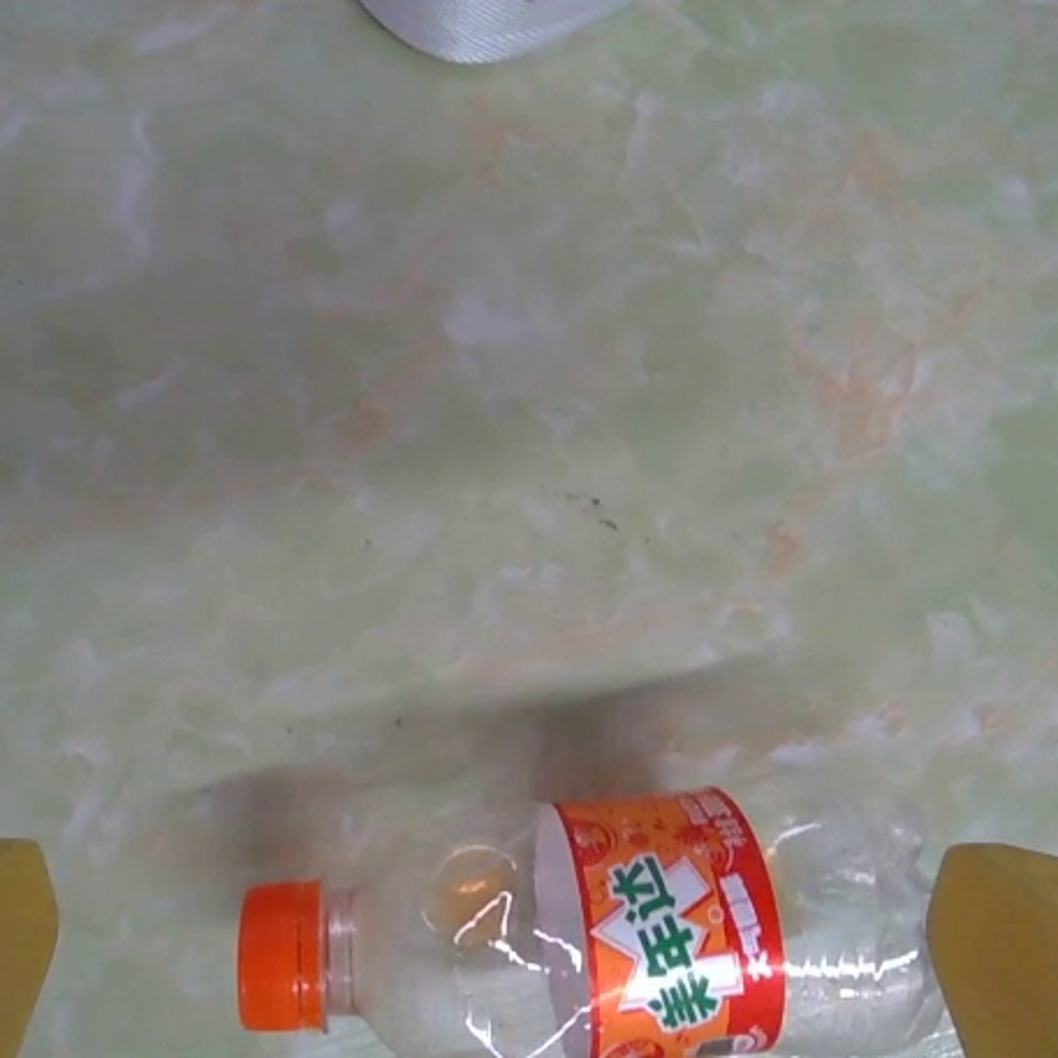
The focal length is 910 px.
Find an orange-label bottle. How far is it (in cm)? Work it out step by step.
Location: (688, 978)
Edge pixels: (586, 937), (777, 913)
Span in pixels = sqrt((777 - 586)^2 + (937 - 913)^2) = 193 px
Actual span ≈ 4.0 cm
Depth = focal length * actual span / span in pixels = 910 * 4.0 / 193 = 18.9 cm
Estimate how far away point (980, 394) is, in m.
0.271
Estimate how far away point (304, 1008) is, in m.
0.186
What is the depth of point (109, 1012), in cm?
22.2
